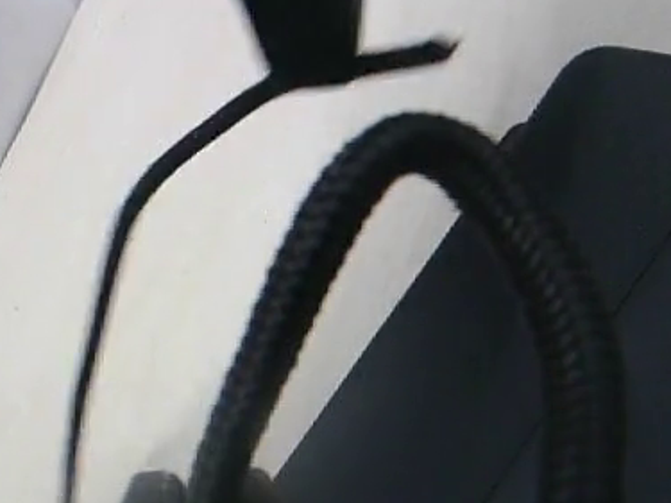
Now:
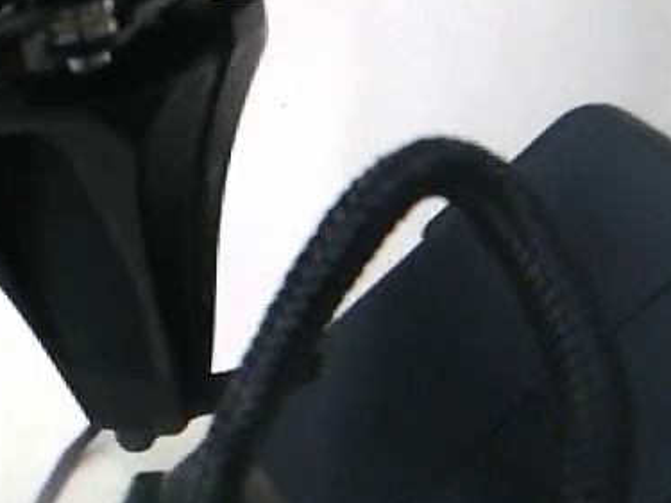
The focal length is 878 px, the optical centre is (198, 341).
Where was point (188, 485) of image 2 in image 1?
on the gripper
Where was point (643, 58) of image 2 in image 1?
out of view
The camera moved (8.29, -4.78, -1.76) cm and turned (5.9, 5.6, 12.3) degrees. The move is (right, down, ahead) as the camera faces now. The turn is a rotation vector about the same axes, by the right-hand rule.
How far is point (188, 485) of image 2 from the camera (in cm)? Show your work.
Match in image 1: it moves with the camera, so can't triangulate
Estimated depth ≈ 10.9 cm
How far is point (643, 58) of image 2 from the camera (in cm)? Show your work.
Match in image 1: out of view, so can't triangulate
Estimated depth ≈ 30.2 cm
